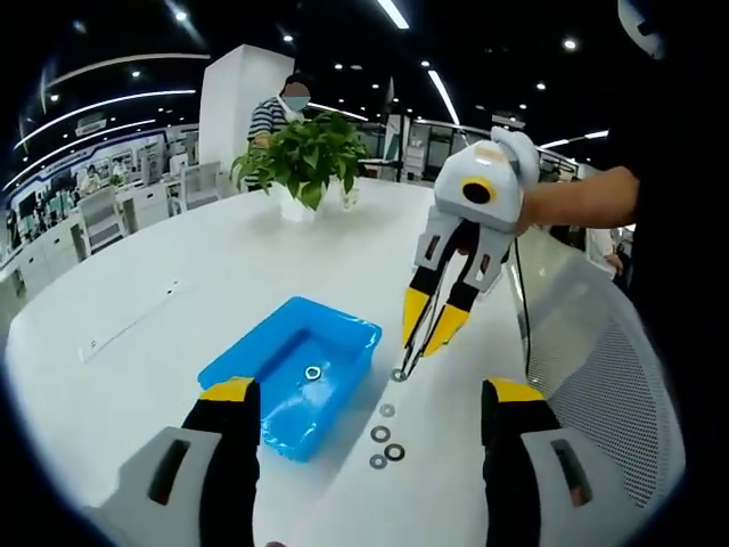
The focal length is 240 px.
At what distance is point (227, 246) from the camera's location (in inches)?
20.71

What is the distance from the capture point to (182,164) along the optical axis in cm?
231.3

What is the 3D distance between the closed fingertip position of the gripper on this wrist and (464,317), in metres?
0.099

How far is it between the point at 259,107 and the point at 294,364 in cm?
155.9

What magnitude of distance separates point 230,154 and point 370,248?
2.930 metres

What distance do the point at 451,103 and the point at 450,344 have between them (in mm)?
5753

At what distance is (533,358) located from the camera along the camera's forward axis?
0.309 m

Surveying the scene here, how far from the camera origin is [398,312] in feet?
1.223

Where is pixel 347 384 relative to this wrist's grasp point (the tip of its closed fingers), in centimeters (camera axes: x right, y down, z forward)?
(-2.3, 4.4, 9.2)

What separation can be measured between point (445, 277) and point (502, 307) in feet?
0.445

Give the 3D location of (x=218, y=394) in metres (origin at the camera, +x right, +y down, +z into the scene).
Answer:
(-0.063, 0.051, 0.077)

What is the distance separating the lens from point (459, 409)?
0.223 meters

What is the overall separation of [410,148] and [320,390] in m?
6.725

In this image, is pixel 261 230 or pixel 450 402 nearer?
pixel 450 402

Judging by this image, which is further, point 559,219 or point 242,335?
point 242,335

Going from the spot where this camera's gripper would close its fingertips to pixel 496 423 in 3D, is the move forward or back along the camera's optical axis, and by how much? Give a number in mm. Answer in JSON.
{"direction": "back", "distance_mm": 50}

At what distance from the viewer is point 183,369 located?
21.7cm

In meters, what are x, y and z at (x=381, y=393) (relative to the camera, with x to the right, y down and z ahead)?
(0.013, 0.131, 0.241)

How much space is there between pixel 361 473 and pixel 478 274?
0.204m

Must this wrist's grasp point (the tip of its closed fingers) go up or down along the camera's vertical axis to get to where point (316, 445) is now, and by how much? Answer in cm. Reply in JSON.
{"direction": "down", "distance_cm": 9.3}

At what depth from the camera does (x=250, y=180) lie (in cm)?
133.3

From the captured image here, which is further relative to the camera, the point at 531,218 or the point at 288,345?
the point at 288,345

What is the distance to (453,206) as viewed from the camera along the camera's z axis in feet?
0.646

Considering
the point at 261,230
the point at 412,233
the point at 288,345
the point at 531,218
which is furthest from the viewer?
the point at 412,233

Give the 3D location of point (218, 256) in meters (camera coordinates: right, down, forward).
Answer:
(-0.348, -0.041, 0.477)

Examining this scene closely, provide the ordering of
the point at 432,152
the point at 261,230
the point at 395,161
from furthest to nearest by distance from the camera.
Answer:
1. the point at 432,152
2. the point at 395,161
3. the point at 261,230

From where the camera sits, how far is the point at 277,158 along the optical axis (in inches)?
22.26
